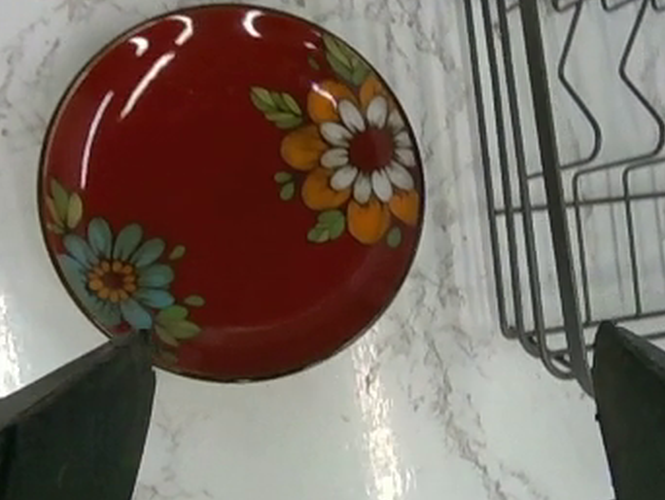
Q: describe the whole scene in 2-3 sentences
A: A round, shiny red plate with painted flowers and green leaves lies on a white and grey marble-look surface. A dark metal wire rack is on the right, partly out of frame. Two dark gripper fingers show at the bottom left and bottom right.
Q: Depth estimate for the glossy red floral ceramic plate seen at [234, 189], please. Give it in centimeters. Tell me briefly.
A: It's roughly 33.3 centimetres from the lens.
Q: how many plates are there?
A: Just one
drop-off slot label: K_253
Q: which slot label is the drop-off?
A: K_253
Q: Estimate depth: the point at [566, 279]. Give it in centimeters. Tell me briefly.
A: The depth is 39.2 centimetres.
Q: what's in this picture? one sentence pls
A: A glossy red plate with painted flowers sits on a marble-patterned surface beside a dark wire rack, with the gripper's fingers at the lower edges.
